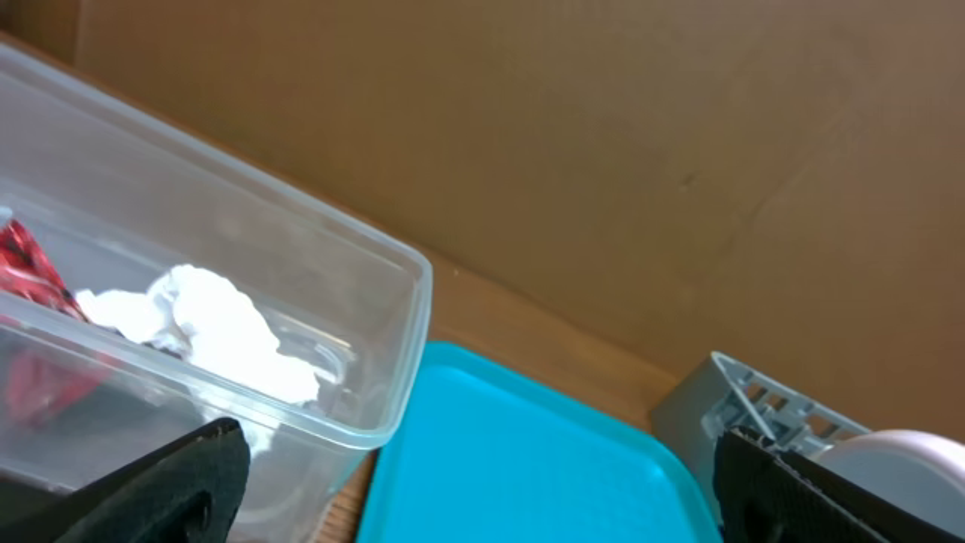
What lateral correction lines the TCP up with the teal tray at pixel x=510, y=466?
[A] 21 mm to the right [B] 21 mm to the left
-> A
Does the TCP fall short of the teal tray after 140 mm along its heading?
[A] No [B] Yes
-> B
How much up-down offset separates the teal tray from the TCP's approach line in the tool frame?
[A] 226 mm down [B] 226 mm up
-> A
